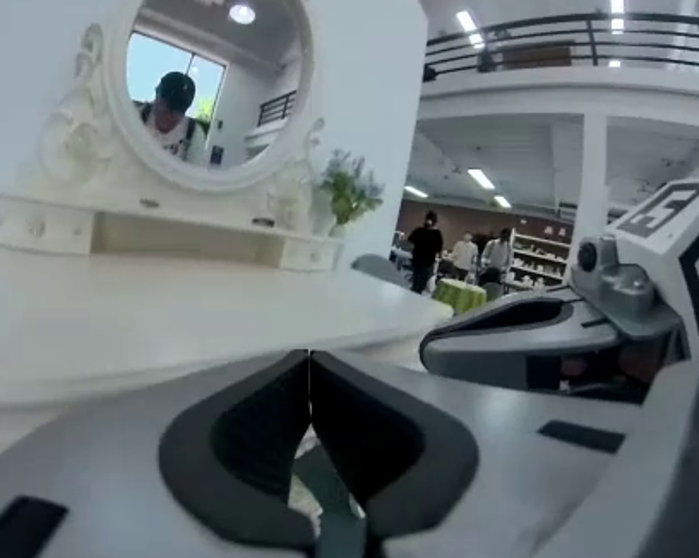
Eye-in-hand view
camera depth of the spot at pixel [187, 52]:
36.1 cm
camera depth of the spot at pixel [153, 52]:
30.8 cm
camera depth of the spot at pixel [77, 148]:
27.3 cm
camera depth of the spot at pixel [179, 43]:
33.8 cm
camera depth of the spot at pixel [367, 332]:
39.0 cm
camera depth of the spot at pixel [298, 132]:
61.1 cm
